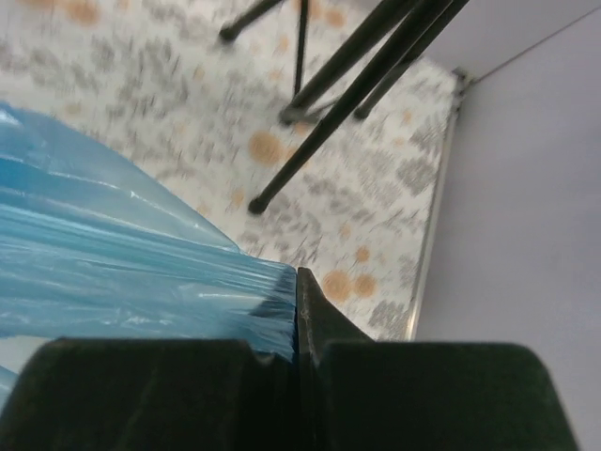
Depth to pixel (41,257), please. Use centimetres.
14.7

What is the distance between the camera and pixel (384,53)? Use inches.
8.6

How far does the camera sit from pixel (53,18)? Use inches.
13.8

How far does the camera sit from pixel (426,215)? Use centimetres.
50.8

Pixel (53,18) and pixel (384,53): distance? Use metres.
0.330

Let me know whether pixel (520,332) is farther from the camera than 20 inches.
no

